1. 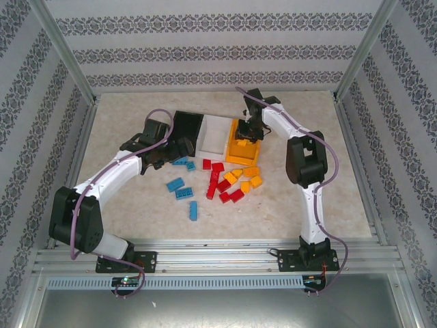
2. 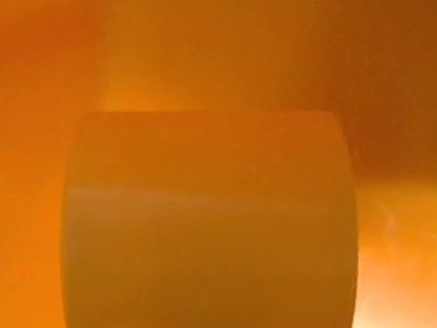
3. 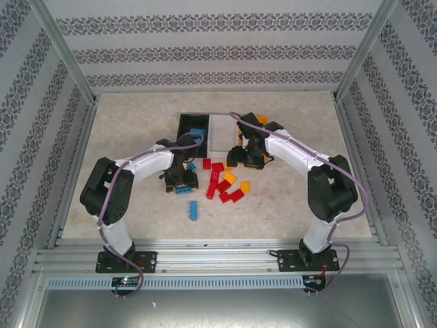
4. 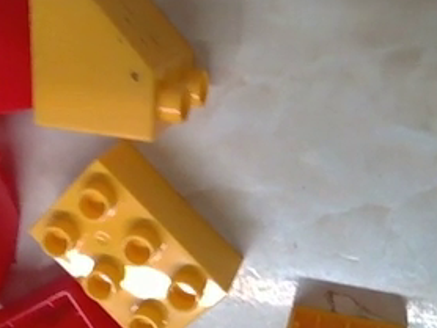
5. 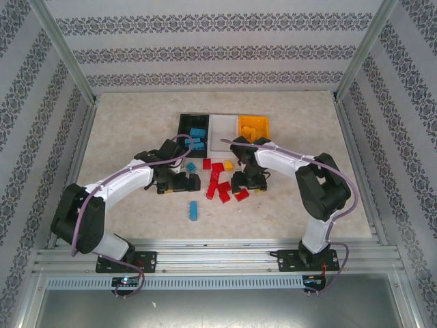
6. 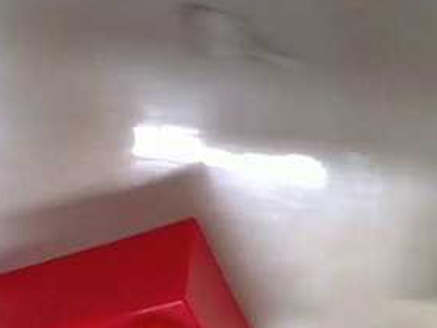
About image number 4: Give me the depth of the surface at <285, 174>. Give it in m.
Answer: 0.164 m
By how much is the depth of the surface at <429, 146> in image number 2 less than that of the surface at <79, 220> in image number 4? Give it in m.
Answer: 0.048 m
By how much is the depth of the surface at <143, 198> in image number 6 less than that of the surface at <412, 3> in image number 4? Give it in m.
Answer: 0.045 m
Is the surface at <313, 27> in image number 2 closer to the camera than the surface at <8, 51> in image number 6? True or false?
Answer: false
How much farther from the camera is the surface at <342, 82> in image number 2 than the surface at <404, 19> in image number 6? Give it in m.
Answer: 0.029 m
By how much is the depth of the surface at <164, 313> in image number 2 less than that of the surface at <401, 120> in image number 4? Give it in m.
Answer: 0.081 m
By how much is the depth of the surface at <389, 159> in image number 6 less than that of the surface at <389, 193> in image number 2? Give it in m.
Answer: 0.024 m
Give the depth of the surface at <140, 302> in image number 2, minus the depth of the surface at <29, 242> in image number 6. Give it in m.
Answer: -0.034 m
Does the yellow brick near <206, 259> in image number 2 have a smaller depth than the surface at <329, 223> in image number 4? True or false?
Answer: true
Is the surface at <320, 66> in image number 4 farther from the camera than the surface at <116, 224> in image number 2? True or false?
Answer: true
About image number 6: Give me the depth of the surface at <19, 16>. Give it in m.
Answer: 0.084 m
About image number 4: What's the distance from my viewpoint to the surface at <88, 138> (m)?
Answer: 0.174 m
